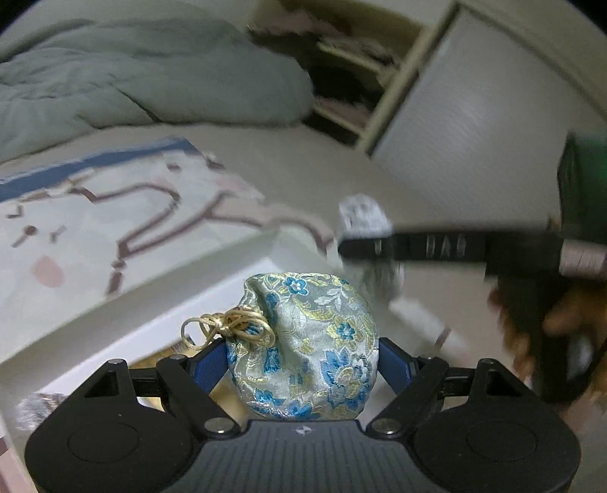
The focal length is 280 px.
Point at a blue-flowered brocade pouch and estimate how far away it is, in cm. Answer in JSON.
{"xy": [319, 370], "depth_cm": 11.6}
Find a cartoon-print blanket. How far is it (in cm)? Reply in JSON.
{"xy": [89, 230], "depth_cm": 24.2}
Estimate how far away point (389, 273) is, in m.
0.177
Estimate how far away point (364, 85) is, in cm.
105.9
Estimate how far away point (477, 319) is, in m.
0.486
